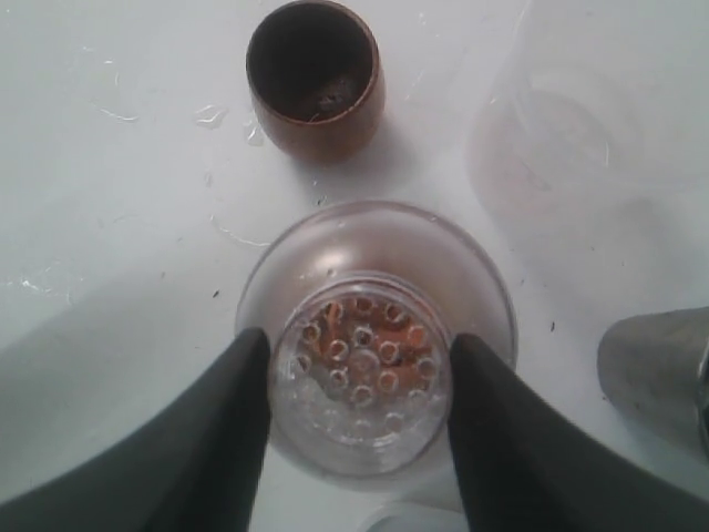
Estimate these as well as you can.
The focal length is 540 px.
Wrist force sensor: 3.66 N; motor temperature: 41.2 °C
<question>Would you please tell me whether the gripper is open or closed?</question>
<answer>The gripper is open, with its two fingers held apart.</answer>
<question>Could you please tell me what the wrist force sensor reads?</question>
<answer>The wrist force sensor reads 3.66 N.</answer>
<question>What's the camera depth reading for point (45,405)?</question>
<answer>It's 316 millimetres away.</answer>
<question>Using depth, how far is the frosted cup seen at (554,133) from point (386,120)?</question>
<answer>roughly 100 millimetres</answer>
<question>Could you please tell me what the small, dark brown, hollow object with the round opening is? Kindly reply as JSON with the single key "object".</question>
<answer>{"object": "cup"}</answer>
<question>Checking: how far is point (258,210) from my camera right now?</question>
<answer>I'd estimate 327 millimetres.</answer>
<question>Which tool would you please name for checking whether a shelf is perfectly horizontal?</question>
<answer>A spirit level.</answer>
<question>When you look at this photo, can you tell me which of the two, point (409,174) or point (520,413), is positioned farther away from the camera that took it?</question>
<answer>Point (409,174).</answer>
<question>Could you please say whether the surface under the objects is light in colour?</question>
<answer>Yes, the surface is light in colour.</answer>
